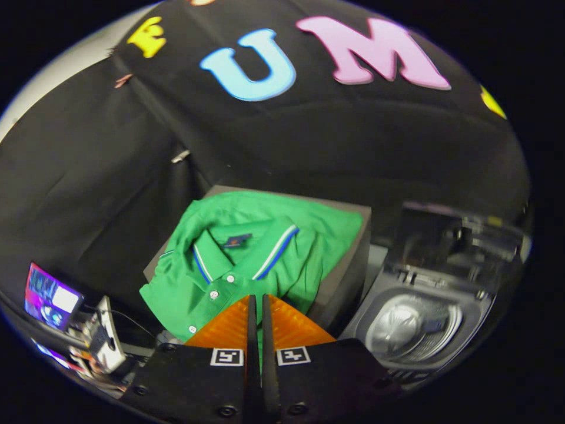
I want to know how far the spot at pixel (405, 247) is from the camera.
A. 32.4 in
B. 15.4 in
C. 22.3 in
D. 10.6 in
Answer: B.
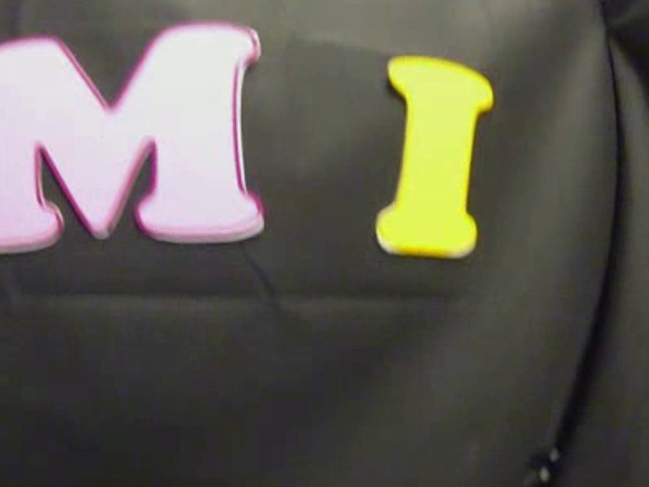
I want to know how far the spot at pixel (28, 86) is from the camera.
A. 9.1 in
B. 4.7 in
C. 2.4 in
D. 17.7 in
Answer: D.
